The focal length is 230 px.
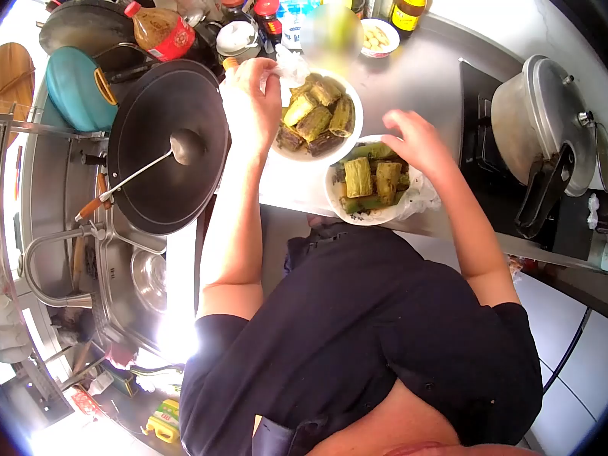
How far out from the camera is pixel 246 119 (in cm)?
24.5

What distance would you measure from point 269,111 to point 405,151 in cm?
21.5

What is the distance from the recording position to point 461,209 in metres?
0.291

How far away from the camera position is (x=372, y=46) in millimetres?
411

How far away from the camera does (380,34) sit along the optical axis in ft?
1.264

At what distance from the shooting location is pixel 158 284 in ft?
2.754

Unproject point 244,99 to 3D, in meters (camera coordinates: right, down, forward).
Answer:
(-0.068, -0.145, 0.230)

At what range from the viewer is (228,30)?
369 mm

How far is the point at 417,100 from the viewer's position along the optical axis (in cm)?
46.9

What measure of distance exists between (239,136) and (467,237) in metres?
0.353

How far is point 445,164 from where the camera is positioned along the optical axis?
294 mm

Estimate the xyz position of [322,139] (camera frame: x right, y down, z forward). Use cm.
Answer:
(3.8, -17.6, 44.0)

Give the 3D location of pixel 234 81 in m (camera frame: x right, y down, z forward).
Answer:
(-0.084, -0.173, 0.230)

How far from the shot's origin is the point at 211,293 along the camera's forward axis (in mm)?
289

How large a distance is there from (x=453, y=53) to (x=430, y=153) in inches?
17.03
